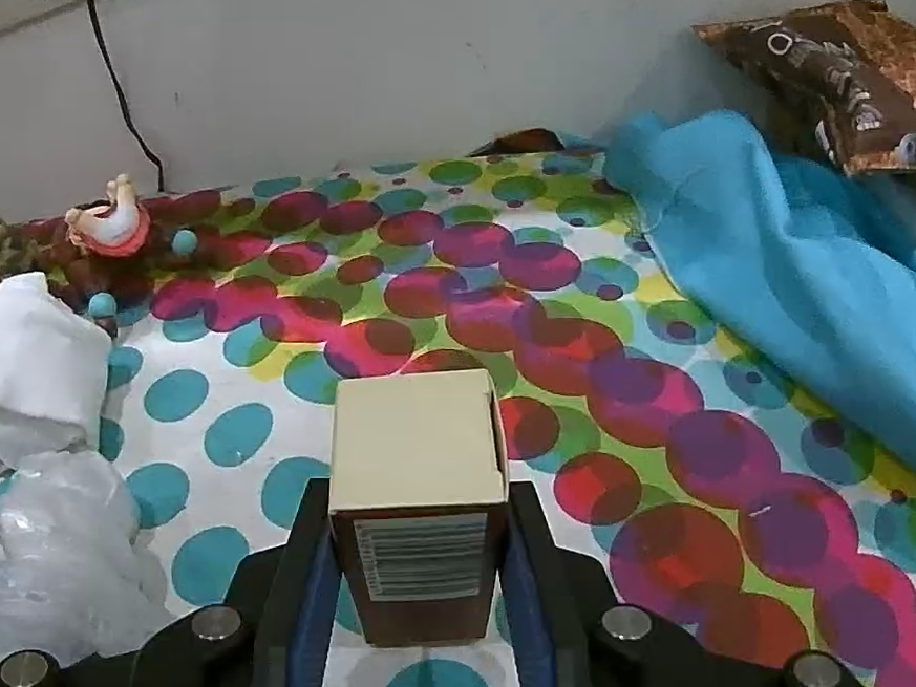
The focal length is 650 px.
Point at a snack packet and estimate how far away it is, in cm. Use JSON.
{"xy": [896, 104], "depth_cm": 17.7}
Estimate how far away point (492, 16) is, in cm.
27.8
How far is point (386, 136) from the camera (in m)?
0.311
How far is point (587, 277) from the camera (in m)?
0.231
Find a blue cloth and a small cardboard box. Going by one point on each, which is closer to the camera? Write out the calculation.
Blue cloth: at (791, 255), depth ≈ 16.6 cm
Small cardboard box: at (419, 477), depth ≈ 9.4 cm
Comparison: 9.4 < 16.6
Closer to the camera: small cardboard box
